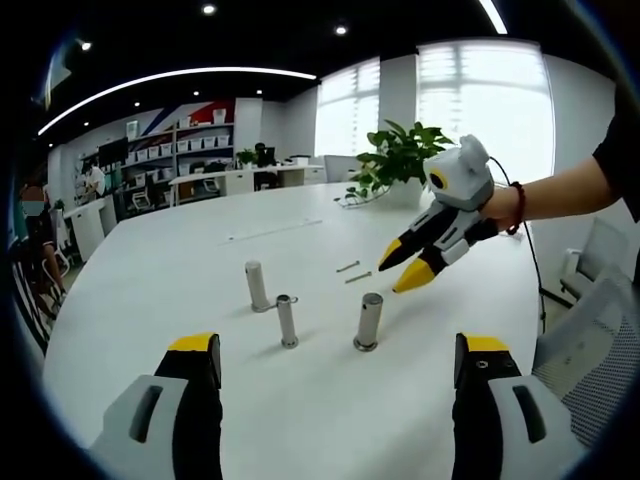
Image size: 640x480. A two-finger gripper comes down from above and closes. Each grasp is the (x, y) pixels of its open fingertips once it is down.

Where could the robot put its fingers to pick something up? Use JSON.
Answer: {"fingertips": [[348, 318], [388, 325]]}

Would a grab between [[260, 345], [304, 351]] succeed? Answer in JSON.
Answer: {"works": false, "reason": "misses"}

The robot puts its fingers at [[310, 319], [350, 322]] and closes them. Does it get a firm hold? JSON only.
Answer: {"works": false, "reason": "misses"}

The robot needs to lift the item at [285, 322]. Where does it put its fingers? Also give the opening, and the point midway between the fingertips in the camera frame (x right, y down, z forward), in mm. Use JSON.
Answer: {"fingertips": [[267, 321], [305, 324]], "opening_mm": 39, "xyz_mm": [-46, 78, 194]}

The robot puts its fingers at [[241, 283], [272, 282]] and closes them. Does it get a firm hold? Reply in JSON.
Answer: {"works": true}

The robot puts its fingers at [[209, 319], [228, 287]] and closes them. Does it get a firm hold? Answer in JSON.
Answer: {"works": false, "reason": "misses"}

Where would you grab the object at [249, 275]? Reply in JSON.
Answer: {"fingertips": [[240, 288], [272, 283]]}

